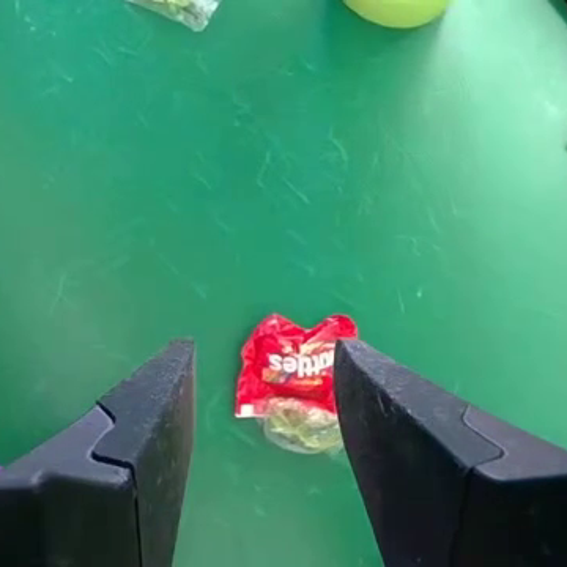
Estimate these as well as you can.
Counting only the direction the gripper points, the red packet at pixel [290, 366] is ahead of the jaw tips by 19.5 centimeters.
With respect to the fingers, the red packet at pixel [290, 366] is located on the right.
